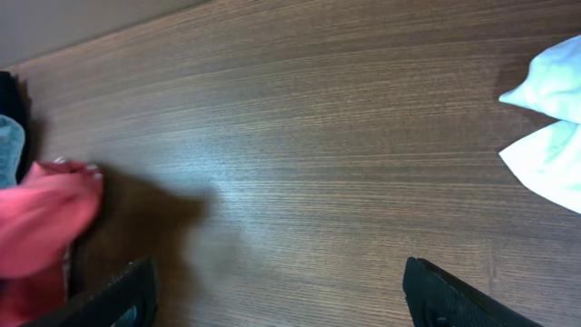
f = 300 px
**Question:** How far to go forward till I'm level with the red cloth located at (49, 207)?
A: 298 mm
B: 147 mm
**Answer:** B

**Question:** Lateral shift needed to align the end effector with the red cloth located at (49, 207)?
A: right by 213 mm
B: left by 213 mm
**Answer:** B

